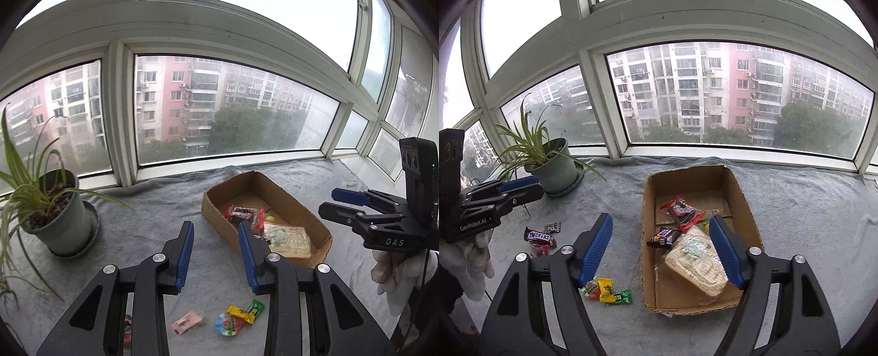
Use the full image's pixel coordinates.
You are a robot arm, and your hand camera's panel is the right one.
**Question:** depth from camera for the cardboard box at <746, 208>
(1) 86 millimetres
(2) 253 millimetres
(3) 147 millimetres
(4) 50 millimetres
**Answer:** (2)

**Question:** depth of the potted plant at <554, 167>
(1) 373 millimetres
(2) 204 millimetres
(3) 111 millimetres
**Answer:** (1)

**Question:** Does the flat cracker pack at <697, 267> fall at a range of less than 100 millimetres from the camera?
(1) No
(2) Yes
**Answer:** (1)

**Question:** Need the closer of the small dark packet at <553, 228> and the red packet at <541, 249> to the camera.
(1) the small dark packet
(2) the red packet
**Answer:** (2)

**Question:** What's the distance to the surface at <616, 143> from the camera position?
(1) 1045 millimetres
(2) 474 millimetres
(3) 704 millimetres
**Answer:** (2)

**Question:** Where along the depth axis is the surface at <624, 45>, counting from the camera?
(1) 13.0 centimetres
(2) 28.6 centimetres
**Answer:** (2)

